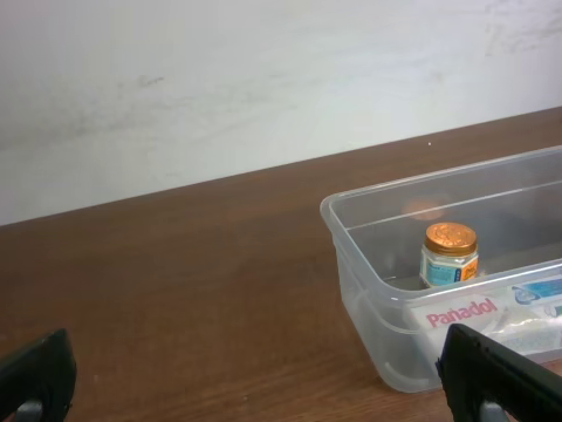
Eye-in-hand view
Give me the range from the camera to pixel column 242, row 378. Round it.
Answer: Estimated at 29 centimeters.
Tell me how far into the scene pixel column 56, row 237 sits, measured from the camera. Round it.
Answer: Roughly 52 centimeters from the viewpoint.
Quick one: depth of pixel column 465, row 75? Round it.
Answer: Depth: 64 centimeters.
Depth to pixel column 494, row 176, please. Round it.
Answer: Roughly 33 centimeters from the viewpoint.
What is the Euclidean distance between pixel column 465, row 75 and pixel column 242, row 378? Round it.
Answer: 60 centimeters or so.
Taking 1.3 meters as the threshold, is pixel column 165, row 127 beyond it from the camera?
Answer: No.
